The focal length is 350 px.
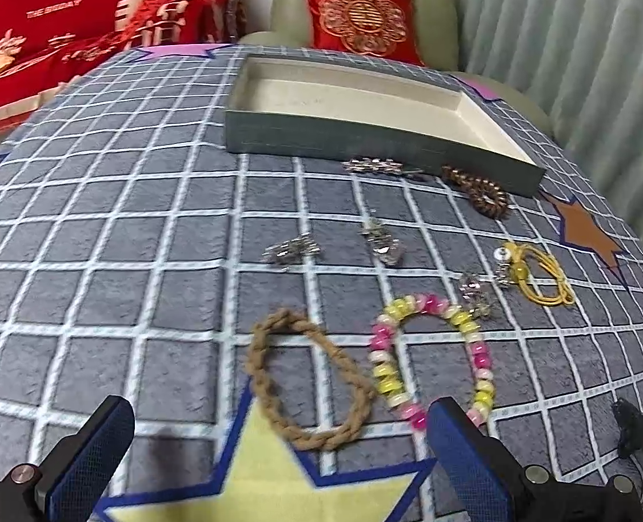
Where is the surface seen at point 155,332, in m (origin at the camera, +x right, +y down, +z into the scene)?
(-0.073, 0.031, 0.142)

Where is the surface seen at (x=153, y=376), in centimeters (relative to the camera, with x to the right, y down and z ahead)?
(-6.8, 4.6, 12.7)

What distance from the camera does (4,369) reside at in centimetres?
10.8

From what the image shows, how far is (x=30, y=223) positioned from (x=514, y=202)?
1.272 feet

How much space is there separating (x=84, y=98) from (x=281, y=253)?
0.364 metres

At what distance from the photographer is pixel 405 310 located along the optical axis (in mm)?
171

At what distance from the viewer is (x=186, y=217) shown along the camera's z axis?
19.8 centimetres

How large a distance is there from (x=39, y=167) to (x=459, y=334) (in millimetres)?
331

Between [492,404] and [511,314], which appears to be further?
[511,314]

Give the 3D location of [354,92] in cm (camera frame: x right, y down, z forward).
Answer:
(4.5, -21.0, 40.5)

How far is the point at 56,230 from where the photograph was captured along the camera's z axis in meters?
0.175

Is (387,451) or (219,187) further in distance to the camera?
(219,187)

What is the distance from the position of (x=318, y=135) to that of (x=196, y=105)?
0.508 ft

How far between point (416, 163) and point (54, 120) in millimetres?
372

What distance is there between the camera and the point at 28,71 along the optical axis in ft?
2.547

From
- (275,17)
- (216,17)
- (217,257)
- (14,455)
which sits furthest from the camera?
(275,17)

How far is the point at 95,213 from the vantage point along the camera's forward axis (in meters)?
0.190

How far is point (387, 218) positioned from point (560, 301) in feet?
0.451

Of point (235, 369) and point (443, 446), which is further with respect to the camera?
point (235, 369)

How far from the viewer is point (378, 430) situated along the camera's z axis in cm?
12.9

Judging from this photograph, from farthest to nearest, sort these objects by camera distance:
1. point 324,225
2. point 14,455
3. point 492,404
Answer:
point 324,225 > point 492,404 > point 14,455

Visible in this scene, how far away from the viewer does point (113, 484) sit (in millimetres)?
92

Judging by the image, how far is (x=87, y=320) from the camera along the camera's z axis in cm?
13.8
